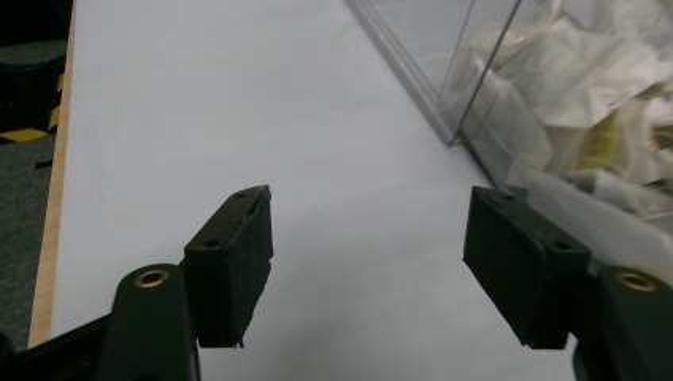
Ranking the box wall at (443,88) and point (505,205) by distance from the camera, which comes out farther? the box wall at (443,88)
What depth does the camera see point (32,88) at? around 81.7 centimetres
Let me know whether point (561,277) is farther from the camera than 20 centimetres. no
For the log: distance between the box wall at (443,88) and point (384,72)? around 4.2 centimetres
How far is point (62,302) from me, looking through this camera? around 13.9 centimetres
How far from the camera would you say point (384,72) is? around 22.1 centimetres
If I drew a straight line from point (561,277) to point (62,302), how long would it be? around 17.4 centimetres
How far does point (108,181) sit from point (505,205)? around 17.8 centimetres
